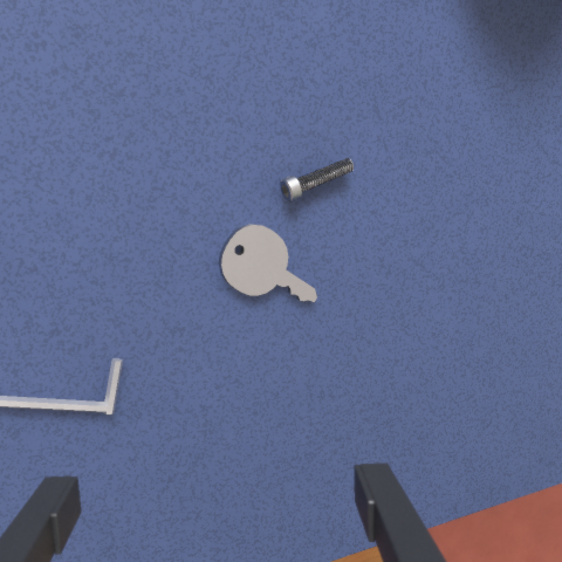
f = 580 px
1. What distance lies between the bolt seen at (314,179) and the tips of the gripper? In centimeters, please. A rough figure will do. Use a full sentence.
The bolt seen at (314,179) sits 13 cm from the gripper's fingertips.
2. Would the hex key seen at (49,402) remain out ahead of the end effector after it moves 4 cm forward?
yes
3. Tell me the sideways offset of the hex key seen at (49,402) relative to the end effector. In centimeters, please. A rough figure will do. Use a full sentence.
The horizontal offset in the image from the tool tip to the hex key seen at (49,402) is 6 cm to the left.
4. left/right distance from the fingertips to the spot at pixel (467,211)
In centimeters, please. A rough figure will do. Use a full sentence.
The TCP must translate sideways to align with the spot at pixel (467,211), by 11 cm to the right.
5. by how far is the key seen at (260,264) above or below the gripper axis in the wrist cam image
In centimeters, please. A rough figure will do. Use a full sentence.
In the tool frame, the up-or-down offset from the tool line to the key seen at (260,264) is 4 cm up.
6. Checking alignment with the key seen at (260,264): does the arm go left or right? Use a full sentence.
Relative to the gripper, the key seen at (260,264) is on the right.
